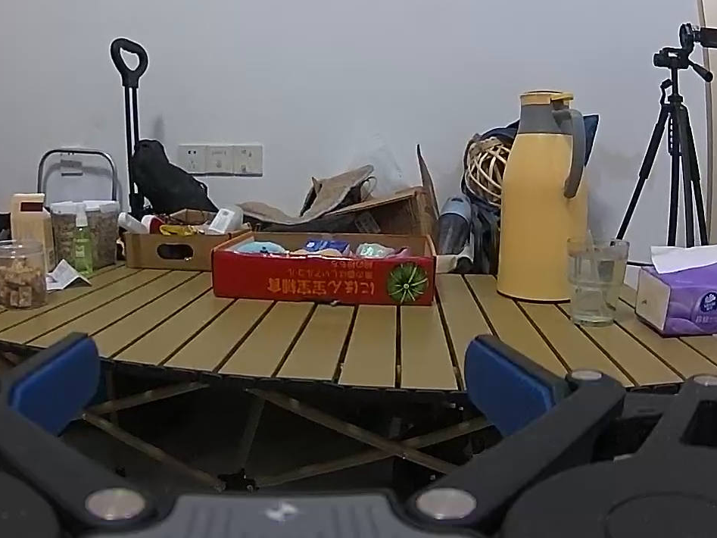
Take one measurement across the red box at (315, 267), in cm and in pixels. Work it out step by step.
Actual size ≈ 31.7 cm
Endpoints: (212, 265), (434, 270)
Apparent size = √((434 − 212)² + (270 − 265)²) = 222 px
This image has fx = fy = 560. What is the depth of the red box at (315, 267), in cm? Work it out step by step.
Distance = focal length × actual size / apparent size = 560 × 31.7 / 222 = 80.0 cm
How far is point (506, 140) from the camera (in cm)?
136.9
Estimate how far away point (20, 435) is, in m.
0.07
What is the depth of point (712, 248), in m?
0.59
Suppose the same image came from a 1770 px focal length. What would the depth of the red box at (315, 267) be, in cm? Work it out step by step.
Distance = focal length × actual size / apparent size = 1770 × 31.7 / 222 = 252.7 cm
